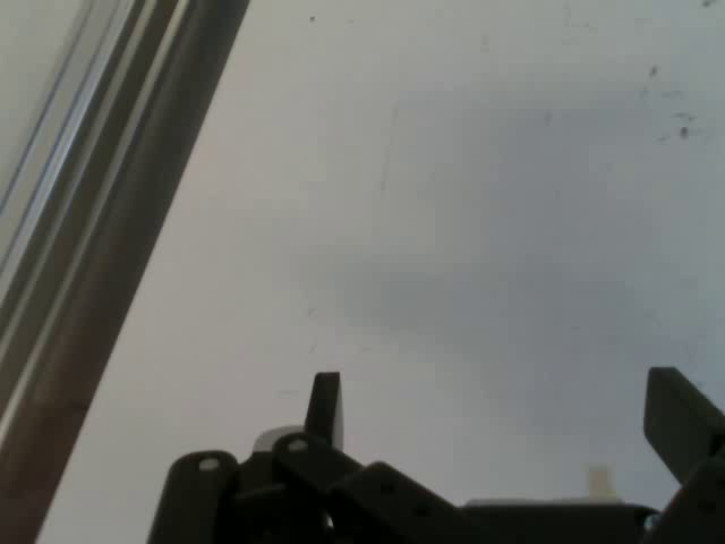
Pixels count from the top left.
Q: What depth would a depth sensor at the camera report for the rail at (103, 261)?
[A] 24.6 centimeters
[B] 49.1 centimeters
A: B
Q: What is the Euclidean distance between the rail at (103, 261) and pixel (221, 287)?
[A] 12.5 centimeters
[B] 6.8 centimeters
A: A
Q: Where along the depth axis is pixel (223, 433), counting from the camera?
[A] 79.1 centimeters
[B] 18.8 centimeters
[C] 162.5 centimeters
[D] 38.6 centimeters
A: D
Q: How far into the scene is pixel (169, 150), counting from the camera?
[A] 49.5 centimeters
[B] 93.1 centimeters
A: A
Q: how far away is pixel (112, 228) from the camera in this shot
[A] 24.8 centimeters
[B] 197.2 centimeters
[C] 49.6 centimeters
[D] 98.9 centimeters
A: C
